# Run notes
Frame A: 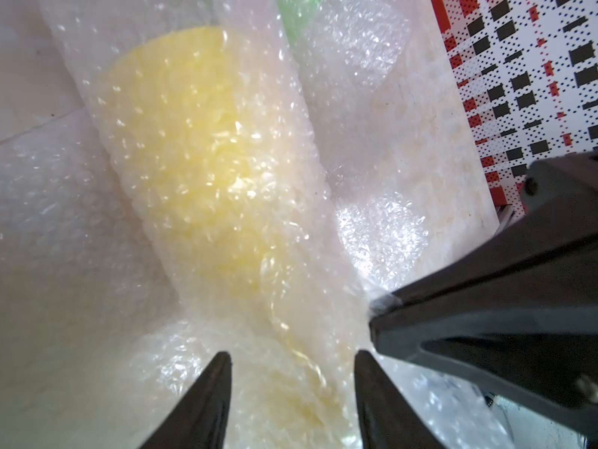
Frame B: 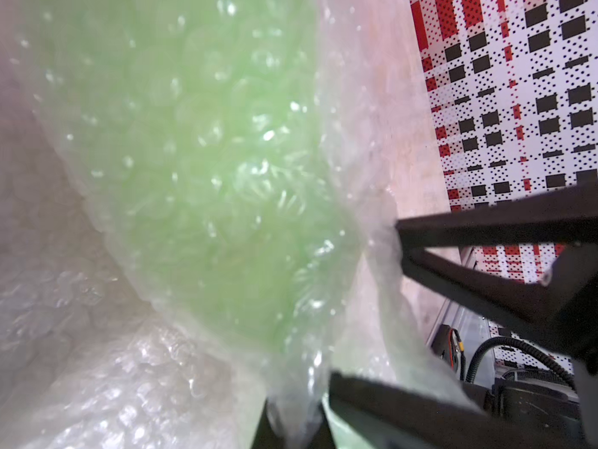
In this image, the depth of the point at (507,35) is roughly 42.1 centimeters.
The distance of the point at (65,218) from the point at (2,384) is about 5.5 centimeters.
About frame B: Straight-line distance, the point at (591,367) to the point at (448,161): 48.7 centimeters.
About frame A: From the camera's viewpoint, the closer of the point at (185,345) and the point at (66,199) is the point at (66,199).
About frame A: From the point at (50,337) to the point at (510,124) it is 65.3 centimeters.
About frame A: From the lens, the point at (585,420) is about 8.6 centimeters away.
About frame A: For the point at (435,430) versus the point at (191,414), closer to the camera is the point at (191,414).
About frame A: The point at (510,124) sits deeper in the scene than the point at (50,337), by 35.7 centimeters.
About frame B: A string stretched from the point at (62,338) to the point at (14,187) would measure 5.4 centimeters.
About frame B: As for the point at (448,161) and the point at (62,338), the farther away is the point at (448,161).
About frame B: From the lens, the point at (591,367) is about 10.2 centimeters away.
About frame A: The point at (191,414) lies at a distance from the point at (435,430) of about 21.6 centimeters.
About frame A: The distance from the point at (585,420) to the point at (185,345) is 17.1 centimeters.
